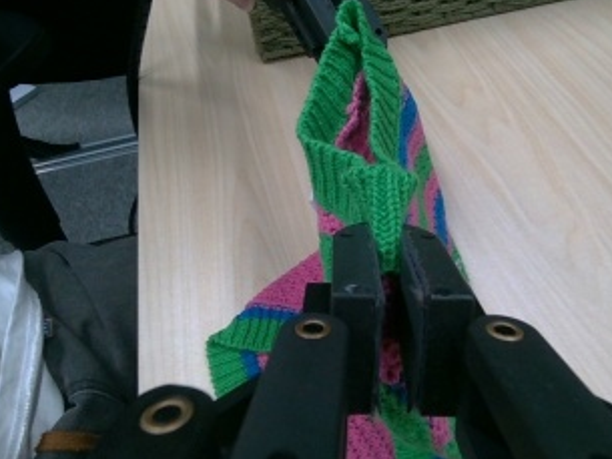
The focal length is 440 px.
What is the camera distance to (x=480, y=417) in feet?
0.212

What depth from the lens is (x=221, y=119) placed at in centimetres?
33.9

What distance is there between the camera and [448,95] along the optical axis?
1.053ft

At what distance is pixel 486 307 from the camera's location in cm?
22.0

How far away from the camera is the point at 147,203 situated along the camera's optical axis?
297 mm

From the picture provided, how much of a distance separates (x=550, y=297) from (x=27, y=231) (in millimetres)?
541

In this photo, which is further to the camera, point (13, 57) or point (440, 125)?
point (13, 57)

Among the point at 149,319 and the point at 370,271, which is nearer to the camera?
the point at 370,271

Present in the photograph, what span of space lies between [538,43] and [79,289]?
429mm

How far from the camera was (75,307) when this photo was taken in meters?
0.361

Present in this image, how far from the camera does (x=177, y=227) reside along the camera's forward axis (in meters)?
0.281

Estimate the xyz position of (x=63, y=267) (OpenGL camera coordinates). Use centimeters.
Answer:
(-20.6, -3.2, -38.7)

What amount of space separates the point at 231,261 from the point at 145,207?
0.078m

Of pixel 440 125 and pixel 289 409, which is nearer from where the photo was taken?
pixel 289 409

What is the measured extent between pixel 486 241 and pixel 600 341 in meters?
0.075

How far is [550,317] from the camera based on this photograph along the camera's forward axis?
0.694ft

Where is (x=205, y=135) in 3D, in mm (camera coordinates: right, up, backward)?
(-74, 70, -329)

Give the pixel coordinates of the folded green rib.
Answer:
[366, 175]
